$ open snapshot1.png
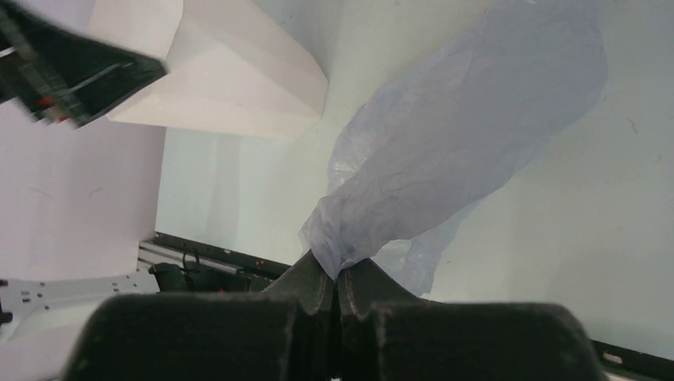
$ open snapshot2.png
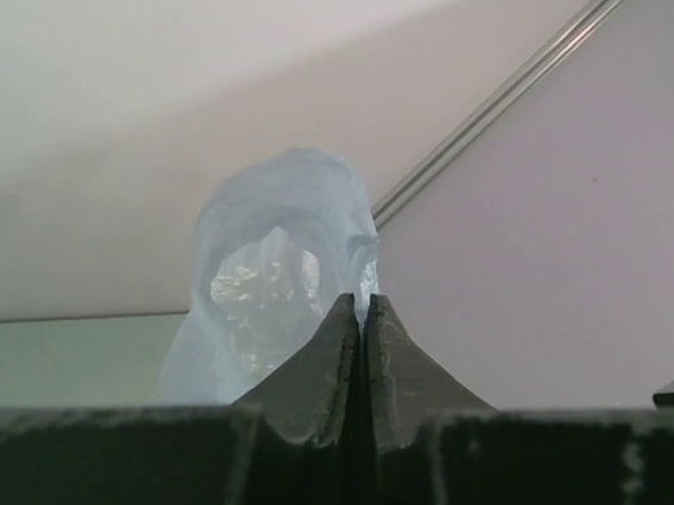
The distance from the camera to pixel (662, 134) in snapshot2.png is 77.0cm.
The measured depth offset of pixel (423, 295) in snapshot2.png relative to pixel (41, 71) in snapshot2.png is 52.5cm.
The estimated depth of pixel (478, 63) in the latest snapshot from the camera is 75.5cm.
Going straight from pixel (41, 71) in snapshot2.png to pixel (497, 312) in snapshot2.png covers 69.3cm.
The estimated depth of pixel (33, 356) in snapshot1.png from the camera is 70.8cm.
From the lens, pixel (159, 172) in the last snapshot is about 57.5cm away.
